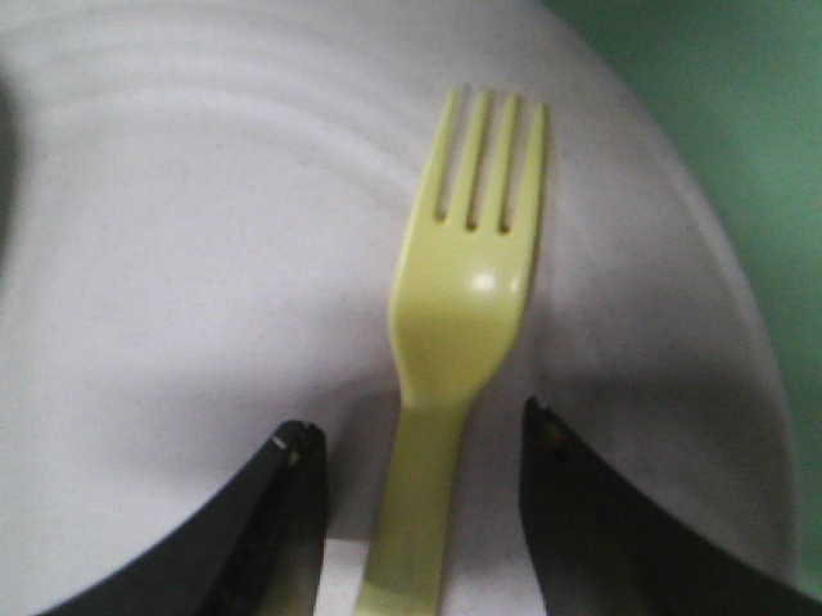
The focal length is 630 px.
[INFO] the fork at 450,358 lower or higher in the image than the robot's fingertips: higher
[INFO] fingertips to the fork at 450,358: 2 centimeters
